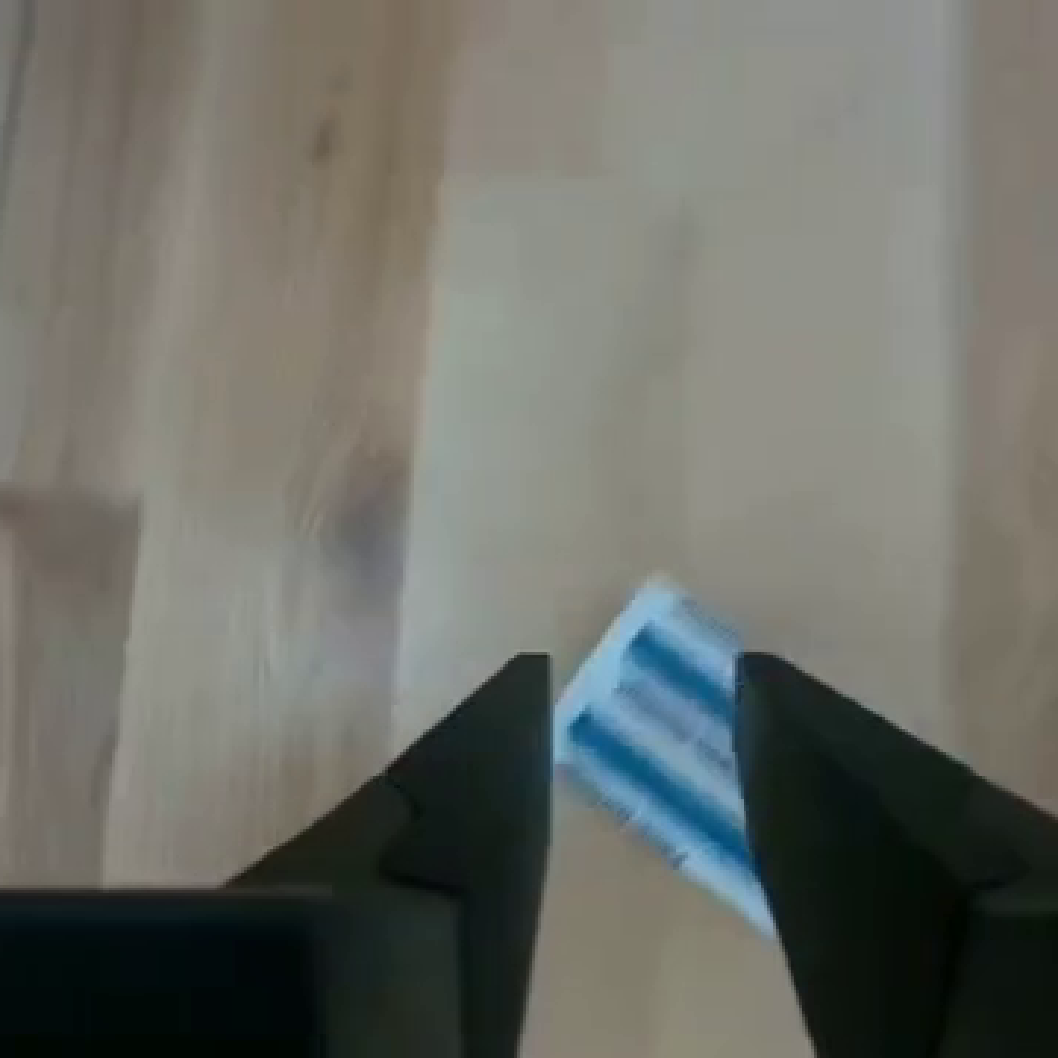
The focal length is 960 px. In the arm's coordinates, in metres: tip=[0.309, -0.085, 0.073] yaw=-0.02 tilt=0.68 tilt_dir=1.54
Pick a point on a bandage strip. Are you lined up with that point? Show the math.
Bandage strip: pixel (650, 745)
Spot straight below the gripper: (625, 744)
Gap right in the image ≈ 0.004 m
Gap up in the image ≈ 0.000 m
Image right, in the arm's axes = (cos(yaw), sin(yaw)) = (cos(-0.02), sin(-0.02)) = (1.000, -0.020)
Image up, in the arm's axes = (-sin(yaw), cos(yaw)) = (0.020, 1.000)
Move = gap right × image right + gap up × image up = 0.004 × (1.000, -0.020) + 0.000 × (0.020, 1.000) = (0.004, 0.000) m
Target = tip + move = (0.309, -0.085) + (0.004, 0.000) = (0.313, -0.085) m
Distance to move = √(0.004² + 0.000²) = 0.004 m
Lined up (within 0.02 m)? 0.004 < 0.02, so yes
